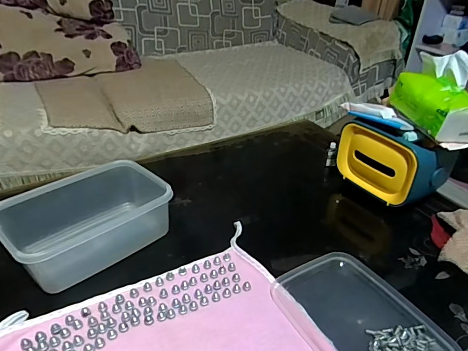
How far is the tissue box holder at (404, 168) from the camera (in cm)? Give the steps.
Edges: (338, 145), (449, 177)
True size ≈ 24.1 cm
Size in pixels = √((449 - 338)² + (177 - 145)²) = 116 px
Focal length ≈ 360 px
Depth = focal length · true size / size in pixels = 360 · 24.1 / 116 = 74.8 cm
